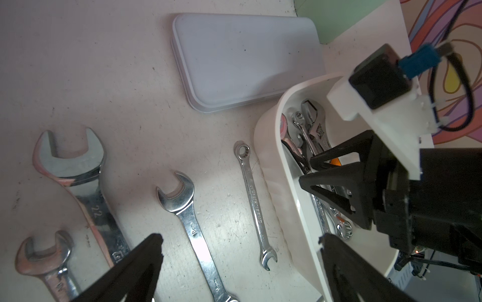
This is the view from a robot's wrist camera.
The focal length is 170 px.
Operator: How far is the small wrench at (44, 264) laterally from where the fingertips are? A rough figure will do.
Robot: Looks like 151 mm to the left.
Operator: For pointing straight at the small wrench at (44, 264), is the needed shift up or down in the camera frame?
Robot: Camera frame says down.
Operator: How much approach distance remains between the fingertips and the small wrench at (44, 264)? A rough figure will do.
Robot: Looks like 15 mm.
